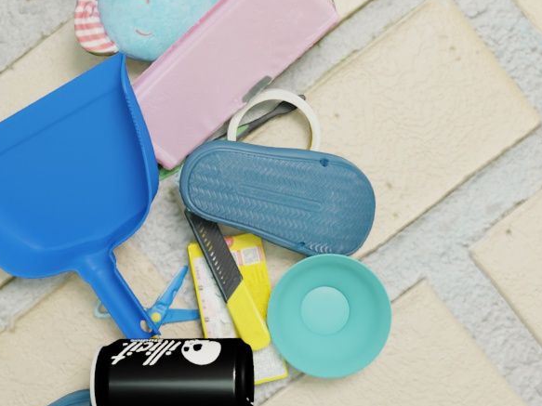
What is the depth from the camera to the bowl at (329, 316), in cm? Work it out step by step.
Edge pixels: (267, 316), (392, 316)
True size across the view ≈ 12.5 cm
Size in the image = 392 - 267 = 125 px
Focal length ≈ 850 px
Depth = focal length · true size / size in the image = 850 · 12.5 / 125 = 85.0 cm
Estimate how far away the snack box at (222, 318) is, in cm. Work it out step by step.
Edge pixels: (227, 237), (257, 384)
True size across the view ≈ 15.2 cm
Size in the image = √((257 - 227)² + (384 - 237)²) = 150 px
Depth = focal length · true size / size in the image = 850 · 15.2 / 150 = 86.1 cm
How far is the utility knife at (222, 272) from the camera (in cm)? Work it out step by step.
Edge pixels: (198, 215), (257, 351)
True size across the view ≈ 14.6 cm
Size in the image = √((257 - 198)² + (351 - 215)²) = 148 px
Depth = focal length · true size / size in the image = 850 · 14.6 / 148 = 83.9 cm
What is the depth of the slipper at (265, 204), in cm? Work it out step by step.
Edge pixels: (179, 183), (375, 212)
True size across the view ≈ 19.4 cm
Size in the image = √((375 - 179)² + (212 - 183)²) = 198 px
Depth = focal length · true size / size in the image = 850 · 19.4 / 198 = 83.3 cm
